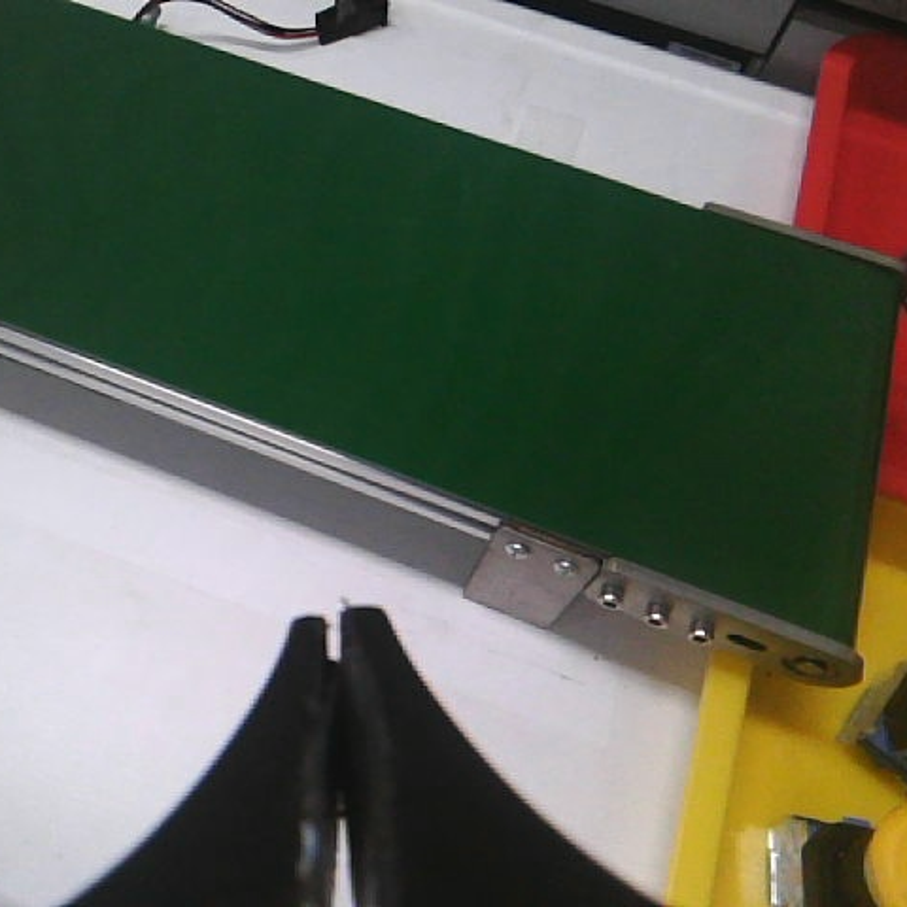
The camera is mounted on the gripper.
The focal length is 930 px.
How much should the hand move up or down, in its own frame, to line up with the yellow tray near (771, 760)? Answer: 152 millimeters down.
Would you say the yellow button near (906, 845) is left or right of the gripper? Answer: Right.
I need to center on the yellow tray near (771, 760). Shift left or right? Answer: Right.
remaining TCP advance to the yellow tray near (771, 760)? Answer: 171 millimeters.
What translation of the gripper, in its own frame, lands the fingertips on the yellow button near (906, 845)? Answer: 147 millimeters right, then 117 millimeters down, then 95 millimeters forward.
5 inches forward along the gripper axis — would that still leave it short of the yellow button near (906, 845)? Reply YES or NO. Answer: NO.
